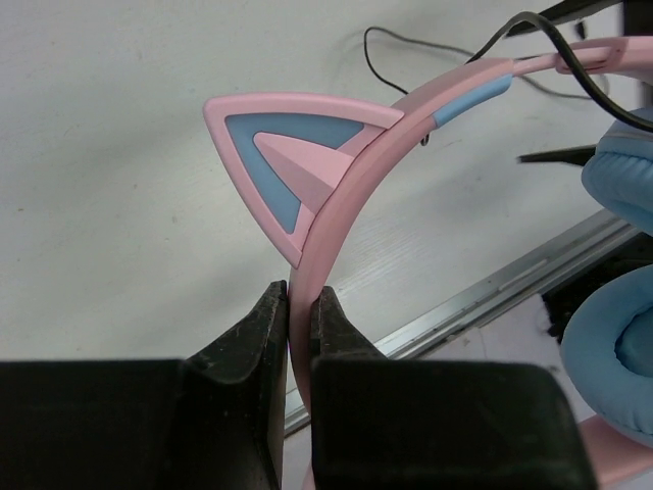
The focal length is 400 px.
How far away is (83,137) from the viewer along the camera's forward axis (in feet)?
1.180

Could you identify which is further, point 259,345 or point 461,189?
point 461,189

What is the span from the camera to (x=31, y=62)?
1.140ft

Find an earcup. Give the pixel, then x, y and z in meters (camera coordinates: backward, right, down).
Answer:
[612,352], at (-0.162, 0.120, 0.042)

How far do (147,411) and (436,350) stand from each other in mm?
459

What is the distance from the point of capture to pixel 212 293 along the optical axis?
393 mm

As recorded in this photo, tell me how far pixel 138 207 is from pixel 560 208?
49.1 cm

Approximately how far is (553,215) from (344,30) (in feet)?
1.107

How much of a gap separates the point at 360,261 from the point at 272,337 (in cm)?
34.4

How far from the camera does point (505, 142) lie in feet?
1.568

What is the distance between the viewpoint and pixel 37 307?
352mm

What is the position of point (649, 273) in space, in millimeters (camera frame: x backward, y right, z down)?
(-169, 141, 10)

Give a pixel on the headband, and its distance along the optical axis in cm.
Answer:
(352, 189), 11.3 cm

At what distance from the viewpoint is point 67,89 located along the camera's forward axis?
1.166 feet

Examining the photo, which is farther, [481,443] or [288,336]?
[288,336]

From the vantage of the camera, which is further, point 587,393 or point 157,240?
point 157,240

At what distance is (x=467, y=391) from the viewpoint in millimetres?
33

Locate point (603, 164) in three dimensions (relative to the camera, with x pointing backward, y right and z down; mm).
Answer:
(-138, 99, -29)

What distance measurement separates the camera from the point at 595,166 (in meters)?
0.142
